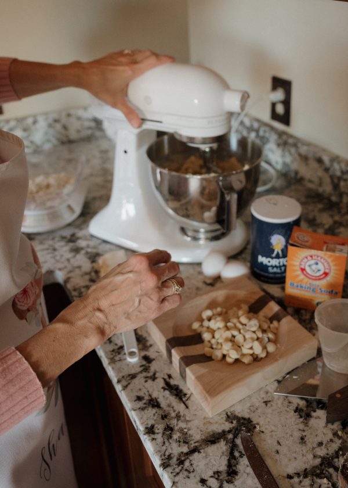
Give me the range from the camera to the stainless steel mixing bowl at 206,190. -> 1270 millimeters
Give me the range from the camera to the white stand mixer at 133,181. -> 1389 millimeters
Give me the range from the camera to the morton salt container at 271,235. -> 1217 millimeters
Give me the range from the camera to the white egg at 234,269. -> 1270 millimeters
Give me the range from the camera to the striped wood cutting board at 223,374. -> 1081 millimeters
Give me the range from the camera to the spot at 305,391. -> 1085 millimeters
